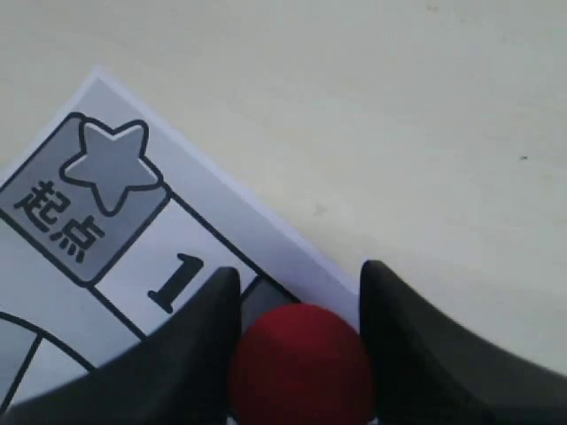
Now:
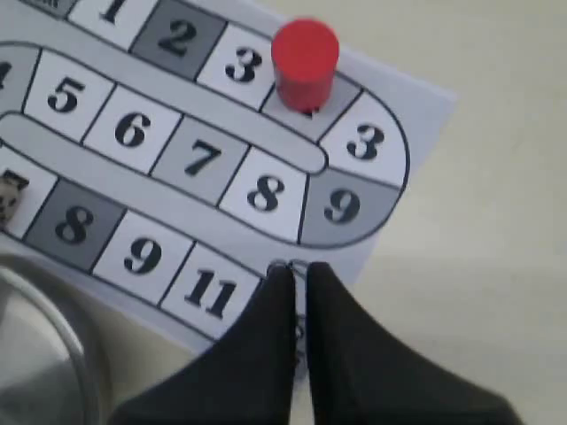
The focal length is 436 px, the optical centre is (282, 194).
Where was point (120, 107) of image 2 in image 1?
out of view
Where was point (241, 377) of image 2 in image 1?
on the gripper
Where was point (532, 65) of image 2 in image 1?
out of view
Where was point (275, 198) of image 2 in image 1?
out of view
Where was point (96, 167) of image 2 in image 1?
out of view
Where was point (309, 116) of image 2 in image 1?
out of view
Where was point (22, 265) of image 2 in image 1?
out of view
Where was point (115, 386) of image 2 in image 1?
out of view
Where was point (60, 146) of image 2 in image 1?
out of view
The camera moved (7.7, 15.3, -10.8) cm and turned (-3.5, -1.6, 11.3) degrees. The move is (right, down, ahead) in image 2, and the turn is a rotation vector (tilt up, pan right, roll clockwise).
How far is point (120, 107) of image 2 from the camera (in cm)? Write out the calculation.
In image 1: out of view, so can't triangulate
Estimated depth ≈ 27.2 cm
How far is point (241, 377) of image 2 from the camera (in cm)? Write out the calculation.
In image 1: it moves with the camera, so can't triangulate
Estimated depth ≈ 6.3 cm
